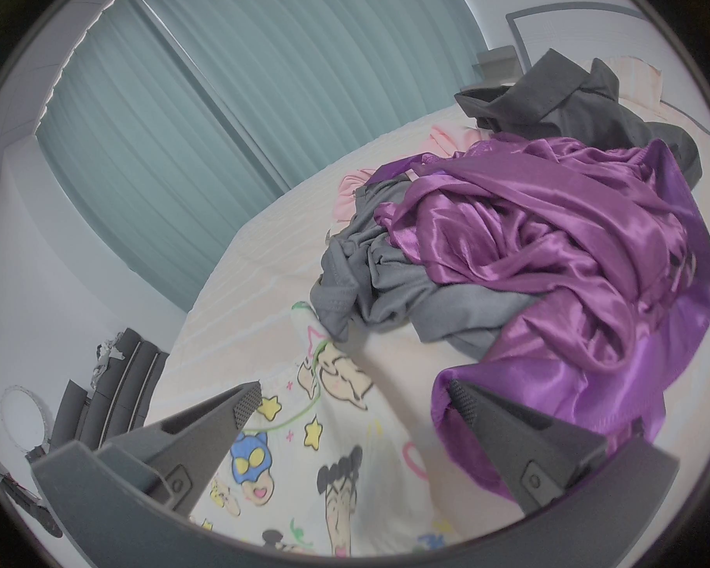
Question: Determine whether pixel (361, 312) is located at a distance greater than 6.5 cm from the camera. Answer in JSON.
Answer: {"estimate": true}

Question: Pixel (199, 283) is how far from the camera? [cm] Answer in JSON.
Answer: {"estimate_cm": 152.4}

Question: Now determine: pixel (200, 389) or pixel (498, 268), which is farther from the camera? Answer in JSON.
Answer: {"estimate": "pixel (200, 389)"}

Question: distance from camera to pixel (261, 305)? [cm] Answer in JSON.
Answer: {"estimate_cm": 27.2}

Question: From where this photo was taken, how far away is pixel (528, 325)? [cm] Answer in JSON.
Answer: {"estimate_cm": 6.7}

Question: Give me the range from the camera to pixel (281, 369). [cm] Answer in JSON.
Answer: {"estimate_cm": 17.3}

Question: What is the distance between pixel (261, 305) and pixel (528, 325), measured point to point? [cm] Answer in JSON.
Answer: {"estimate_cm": 29.2}

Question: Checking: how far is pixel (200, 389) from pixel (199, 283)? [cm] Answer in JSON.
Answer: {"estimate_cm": 177.7}

